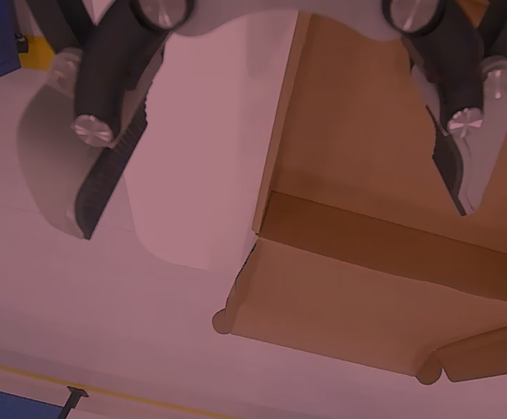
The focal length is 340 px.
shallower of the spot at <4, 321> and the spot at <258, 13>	The spot at <258, 13>
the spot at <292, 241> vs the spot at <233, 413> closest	The spot at <292, 241>
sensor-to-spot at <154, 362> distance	222 centimeters
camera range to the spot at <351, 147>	31 centimeters
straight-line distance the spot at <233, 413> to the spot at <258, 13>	286 centimeters
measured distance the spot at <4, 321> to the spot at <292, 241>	260 centimeters
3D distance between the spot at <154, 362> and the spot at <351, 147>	230 centimeters
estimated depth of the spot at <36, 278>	185 centimeters
